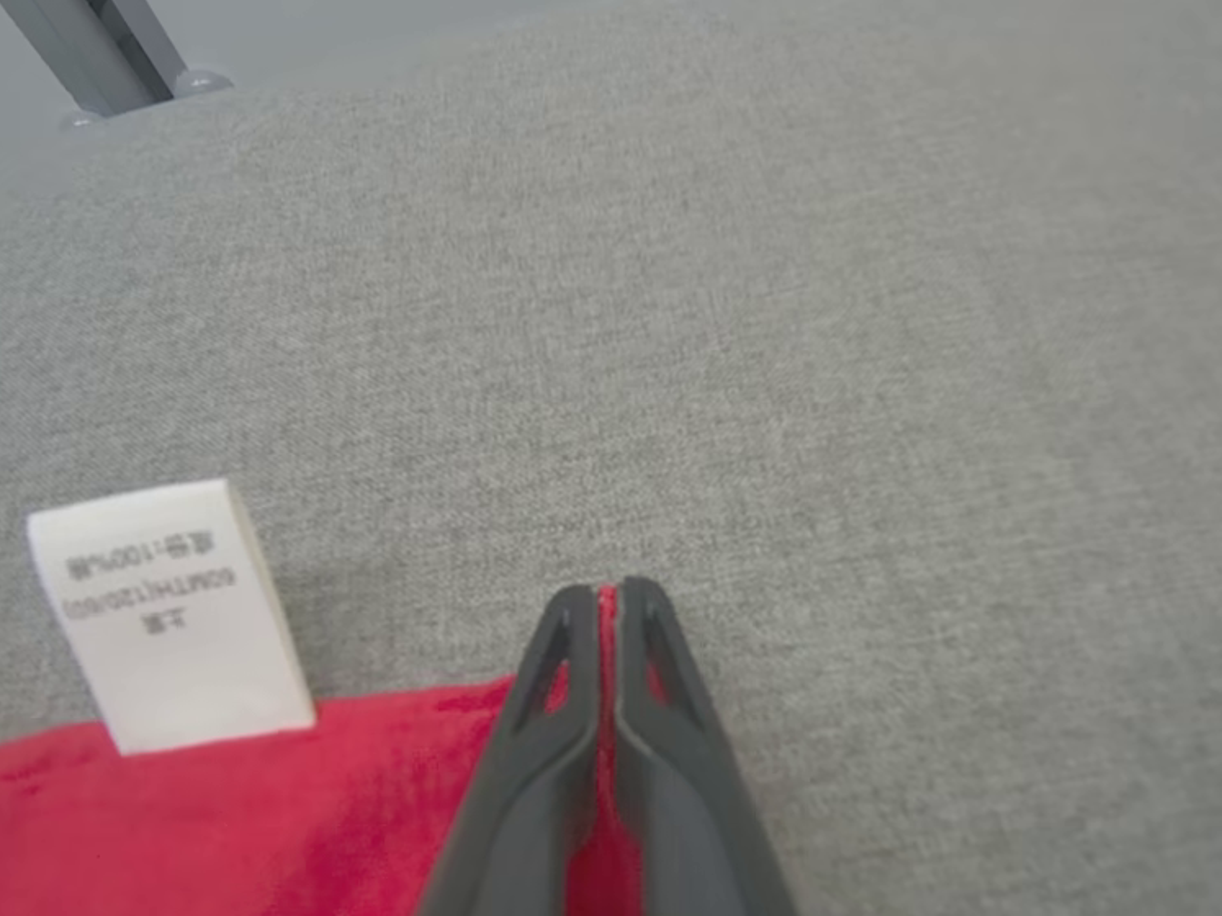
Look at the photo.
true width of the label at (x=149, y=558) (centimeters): 2.4
